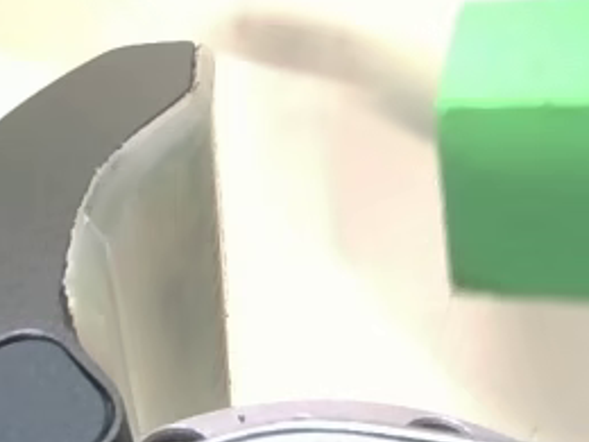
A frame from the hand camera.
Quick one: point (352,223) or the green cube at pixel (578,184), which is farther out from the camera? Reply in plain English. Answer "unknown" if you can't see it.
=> Farther: point (352,223)
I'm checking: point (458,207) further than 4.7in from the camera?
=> yes
